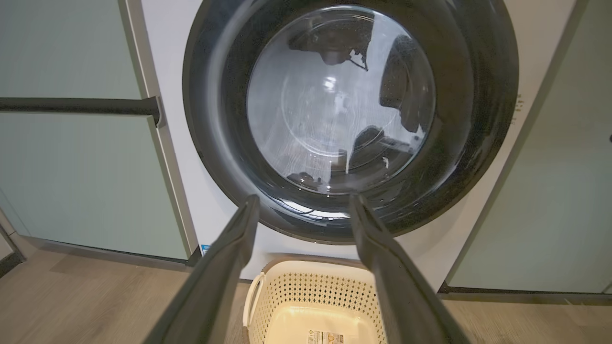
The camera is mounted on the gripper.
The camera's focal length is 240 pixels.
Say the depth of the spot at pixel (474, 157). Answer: 34.2 cm
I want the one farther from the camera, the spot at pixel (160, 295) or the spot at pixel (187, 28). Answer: The spot at pixel (160, 295)
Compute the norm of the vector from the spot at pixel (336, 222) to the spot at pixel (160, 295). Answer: 54.2 cm
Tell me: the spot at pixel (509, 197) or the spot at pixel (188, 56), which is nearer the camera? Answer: The spot at pixel (188, 56)
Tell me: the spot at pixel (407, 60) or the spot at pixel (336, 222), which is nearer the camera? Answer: The spot at pixel (407, 60)
